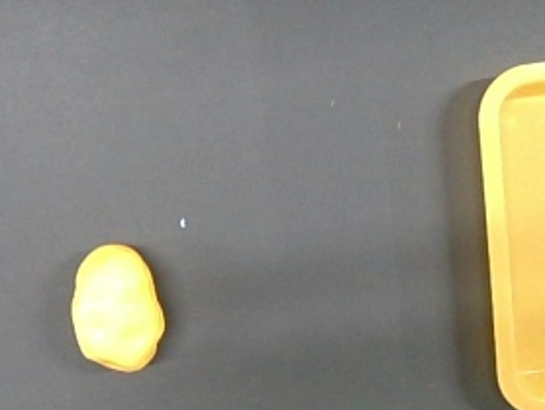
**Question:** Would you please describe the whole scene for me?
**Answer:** A lumpy, yellow-orange object that looks like a potato lies on a dark grey surface at the lower left. Part of a yellow tray with rounded corners is visible along the right side. A few tiny pale specks are scattered on the otherwise bare surface between them.

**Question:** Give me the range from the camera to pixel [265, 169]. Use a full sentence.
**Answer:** The distance between the lens and pixel [265, 169] is 0.583 m.

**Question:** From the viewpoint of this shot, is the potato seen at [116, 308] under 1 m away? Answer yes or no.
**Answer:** Yes.

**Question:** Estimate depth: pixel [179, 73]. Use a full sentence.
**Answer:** Pixel [179, 73] lies at roughly 0.564 m from the camera.

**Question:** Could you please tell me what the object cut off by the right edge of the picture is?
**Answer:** A tray

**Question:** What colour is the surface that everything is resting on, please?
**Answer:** Dark grey

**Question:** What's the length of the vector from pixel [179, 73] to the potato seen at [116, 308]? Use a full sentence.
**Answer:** Going straight from pixel [179, 73] to the potato seen at [116, 308] covers 0.180 m.

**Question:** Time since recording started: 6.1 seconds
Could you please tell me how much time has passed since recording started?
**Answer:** 6.1 seconds have passed since recording started.

